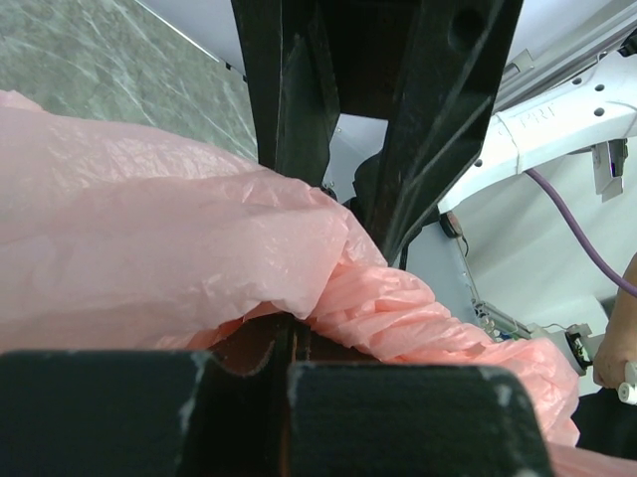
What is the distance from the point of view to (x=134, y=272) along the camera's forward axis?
0.258ft

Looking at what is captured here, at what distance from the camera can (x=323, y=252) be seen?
0.089 metres

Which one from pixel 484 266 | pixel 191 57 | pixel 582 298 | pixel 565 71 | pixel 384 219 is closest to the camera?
pixel 384 219

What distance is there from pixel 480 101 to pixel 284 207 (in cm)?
7.5

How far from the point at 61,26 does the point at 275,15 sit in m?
0.333

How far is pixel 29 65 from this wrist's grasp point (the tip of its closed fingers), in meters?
0.293

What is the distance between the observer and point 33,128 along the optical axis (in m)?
0.087

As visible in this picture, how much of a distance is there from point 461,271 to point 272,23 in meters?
0.822

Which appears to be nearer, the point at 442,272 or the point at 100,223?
the point at 100,223

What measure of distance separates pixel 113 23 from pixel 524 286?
56.99 inches

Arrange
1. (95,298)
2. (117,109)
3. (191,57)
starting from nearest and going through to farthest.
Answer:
(95,298), (117,109), (191,57)

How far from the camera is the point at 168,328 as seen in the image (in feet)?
0.258

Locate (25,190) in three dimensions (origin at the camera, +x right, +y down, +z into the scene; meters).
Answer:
(-0.063, -0.011, 0.083)

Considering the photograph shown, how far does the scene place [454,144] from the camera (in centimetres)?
13.7

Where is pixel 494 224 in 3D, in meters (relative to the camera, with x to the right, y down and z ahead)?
(0.522, -0.050, 1.143)

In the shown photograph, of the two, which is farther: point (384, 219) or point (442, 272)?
point (442, 272)

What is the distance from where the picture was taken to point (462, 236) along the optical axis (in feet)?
2.963

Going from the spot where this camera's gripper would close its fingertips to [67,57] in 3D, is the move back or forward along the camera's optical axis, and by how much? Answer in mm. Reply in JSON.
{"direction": "forward", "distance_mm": 169}

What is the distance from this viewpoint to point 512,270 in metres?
1.324

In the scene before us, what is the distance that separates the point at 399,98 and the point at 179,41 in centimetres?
44.2

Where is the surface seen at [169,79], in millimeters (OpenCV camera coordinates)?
(-154, -169, 404)

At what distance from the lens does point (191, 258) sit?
0.079 m

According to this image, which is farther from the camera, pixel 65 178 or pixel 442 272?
pixel 442 272

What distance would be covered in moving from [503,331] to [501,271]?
1.738 feet

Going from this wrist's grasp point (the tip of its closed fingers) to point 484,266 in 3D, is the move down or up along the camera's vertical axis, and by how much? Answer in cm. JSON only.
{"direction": "down", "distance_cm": 6.9}

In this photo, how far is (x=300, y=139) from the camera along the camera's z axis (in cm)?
12.6

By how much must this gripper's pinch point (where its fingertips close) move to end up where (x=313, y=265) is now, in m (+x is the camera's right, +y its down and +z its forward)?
(0.005, -0.012, -0.063)
